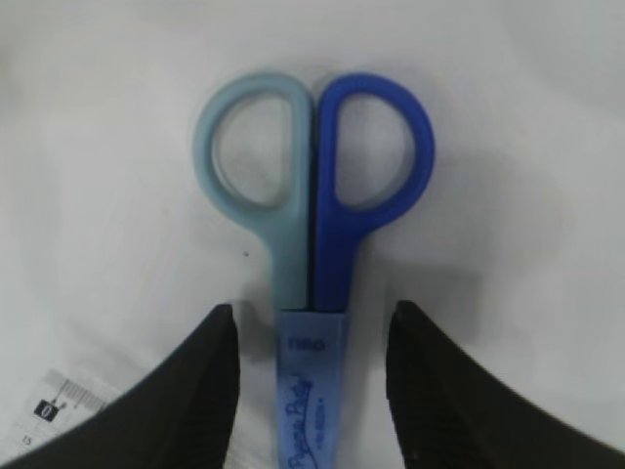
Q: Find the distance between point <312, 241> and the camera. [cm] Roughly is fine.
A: 11 cm
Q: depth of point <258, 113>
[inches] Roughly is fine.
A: 4 in
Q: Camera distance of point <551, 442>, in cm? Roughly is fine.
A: 6 cm
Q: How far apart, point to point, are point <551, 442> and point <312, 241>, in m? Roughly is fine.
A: 0.06 m
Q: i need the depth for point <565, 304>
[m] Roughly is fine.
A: 0.12 m
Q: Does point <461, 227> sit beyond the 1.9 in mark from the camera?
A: yes
